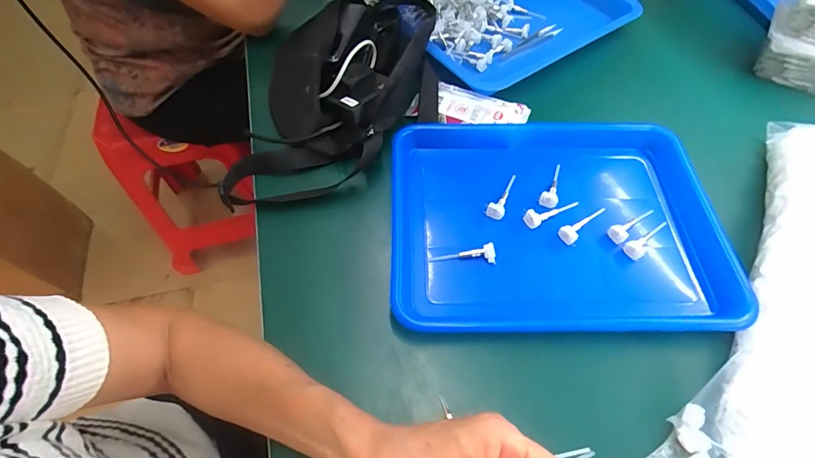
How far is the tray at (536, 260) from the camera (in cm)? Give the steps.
Opposite edges: (389, 290), (752, 286)
True span ≈ 38.3 cm
Span in pixels = √((752 − 389)² + (290 − 286)²) = 363 px
Focal length ≈ 400 px
Depth = focal length × true span / span in pixels = 400 × 38.3 / 363 = 42.2 cm
